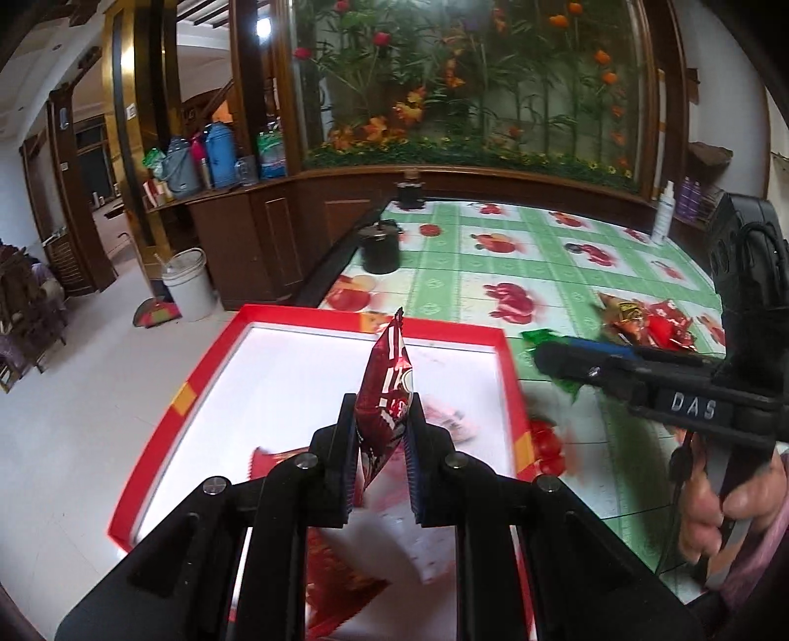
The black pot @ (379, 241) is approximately 5.1 centimetres in width.
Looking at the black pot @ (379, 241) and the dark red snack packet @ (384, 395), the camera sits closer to the dark red snack packet.
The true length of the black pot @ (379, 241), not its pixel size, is 7.3 centimetres.
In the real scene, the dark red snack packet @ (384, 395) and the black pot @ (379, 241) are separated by 32.0 centimetres, point to point.
